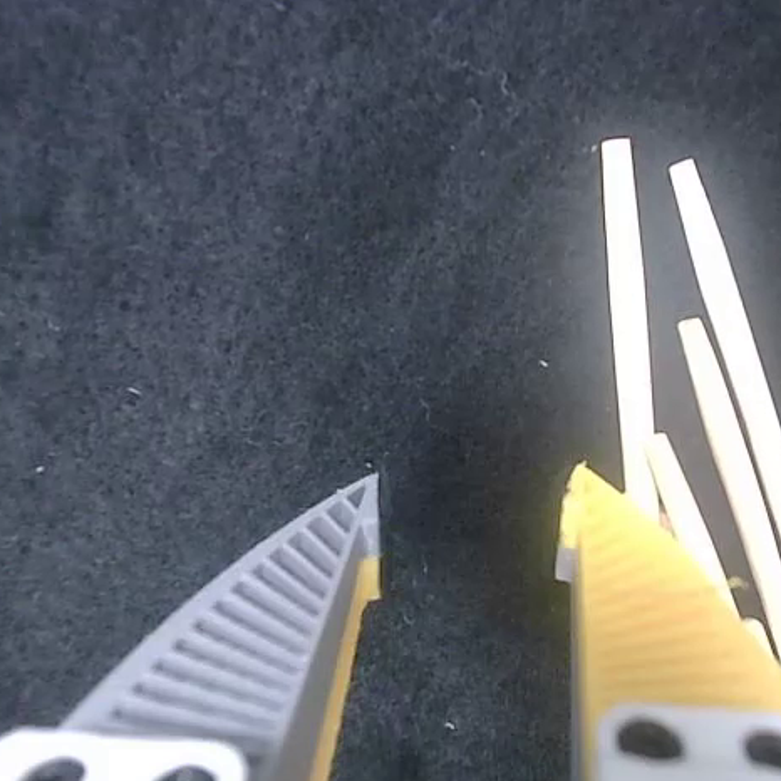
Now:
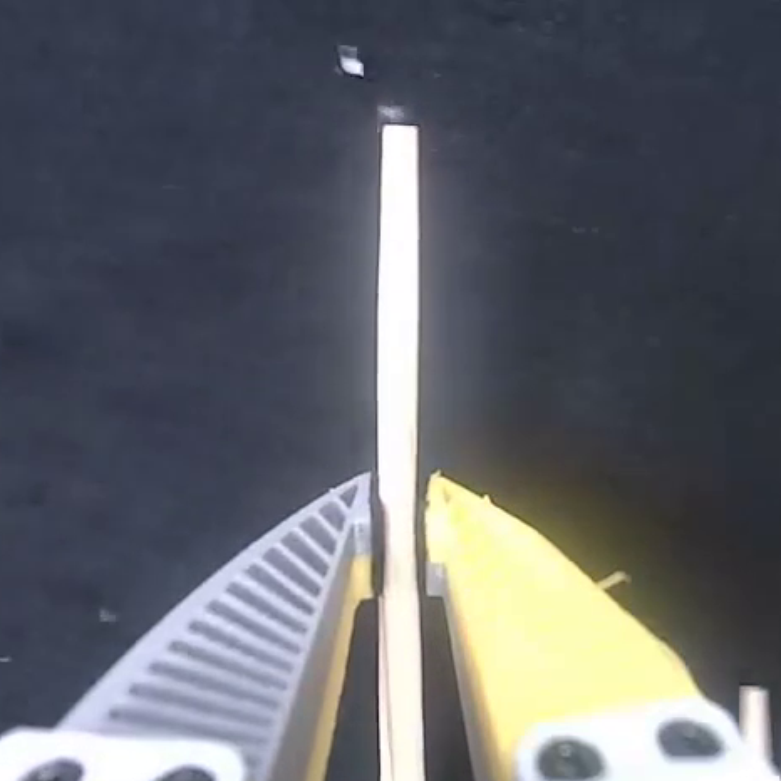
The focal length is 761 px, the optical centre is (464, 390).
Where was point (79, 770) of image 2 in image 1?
on the gripper
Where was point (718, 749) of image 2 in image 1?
on the gripper
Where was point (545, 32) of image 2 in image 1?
out of view
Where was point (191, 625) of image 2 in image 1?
on the gripper
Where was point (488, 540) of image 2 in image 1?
moved
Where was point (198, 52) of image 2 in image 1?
out of view
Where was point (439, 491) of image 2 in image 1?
moved
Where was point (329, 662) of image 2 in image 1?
on the gripper
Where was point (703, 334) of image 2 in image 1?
out of view
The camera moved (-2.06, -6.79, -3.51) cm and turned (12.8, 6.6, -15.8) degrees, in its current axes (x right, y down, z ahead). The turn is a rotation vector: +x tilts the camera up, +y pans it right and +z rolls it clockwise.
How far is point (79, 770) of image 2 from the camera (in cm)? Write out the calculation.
Same point in image 1: it moves with the camera, so can't triangulate
Depth: about 6.9 cm
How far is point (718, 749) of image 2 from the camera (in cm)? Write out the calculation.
Same point in image 1: it moves with the camera, so can't triangulate
Depth: about 7.5 cm
